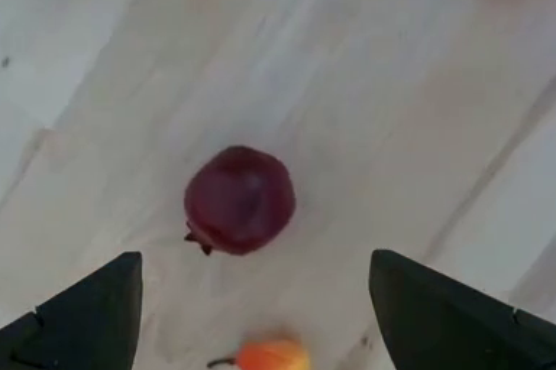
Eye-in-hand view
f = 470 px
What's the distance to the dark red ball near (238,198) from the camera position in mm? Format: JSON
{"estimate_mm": 197}
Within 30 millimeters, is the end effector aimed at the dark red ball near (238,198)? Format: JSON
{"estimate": true}
